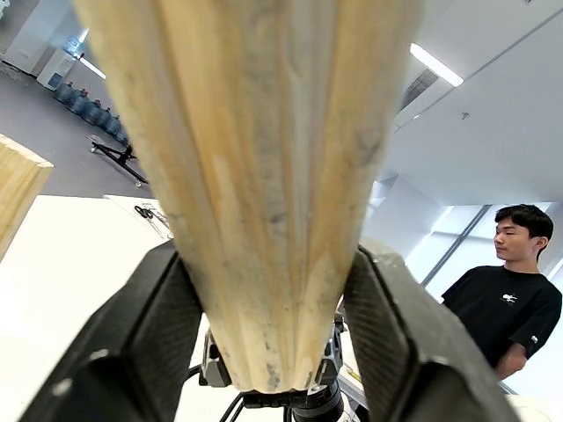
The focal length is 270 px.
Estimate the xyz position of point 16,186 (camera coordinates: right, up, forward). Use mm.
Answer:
(-174, 25, 174)

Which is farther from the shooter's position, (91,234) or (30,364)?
(91,234)

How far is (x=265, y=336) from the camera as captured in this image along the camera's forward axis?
85 mm

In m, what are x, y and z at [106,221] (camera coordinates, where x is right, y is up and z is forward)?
(-0.456, 0.009, 0.699)

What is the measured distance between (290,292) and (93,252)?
0.61 m

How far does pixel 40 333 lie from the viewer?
0.33 m

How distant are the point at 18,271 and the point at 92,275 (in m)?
0.11

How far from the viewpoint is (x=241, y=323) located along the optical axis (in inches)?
3.19

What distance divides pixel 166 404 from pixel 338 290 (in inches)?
1.99

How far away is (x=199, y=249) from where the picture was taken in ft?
0.20

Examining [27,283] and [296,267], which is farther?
[27,283]

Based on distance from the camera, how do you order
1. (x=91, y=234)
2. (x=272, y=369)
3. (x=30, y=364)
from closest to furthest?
(x=272, y=369), (x=30, y=364), (x=91, y=234)

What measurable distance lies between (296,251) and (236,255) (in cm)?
1.4

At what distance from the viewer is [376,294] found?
61 mm

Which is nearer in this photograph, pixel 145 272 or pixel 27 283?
pixel 145 272

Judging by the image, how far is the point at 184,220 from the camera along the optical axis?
2.28 inches

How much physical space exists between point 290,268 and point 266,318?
0.02 metres

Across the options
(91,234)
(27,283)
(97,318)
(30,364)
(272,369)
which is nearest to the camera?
(97,318)

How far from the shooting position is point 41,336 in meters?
0.33

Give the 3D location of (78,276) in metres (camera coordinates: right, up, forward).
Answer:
(-0.351, -0.090, 0.463)

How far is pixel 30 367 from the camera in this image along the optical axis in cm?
29.1

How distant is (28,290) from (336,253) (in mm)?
489

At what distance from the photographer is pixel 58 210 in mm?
591
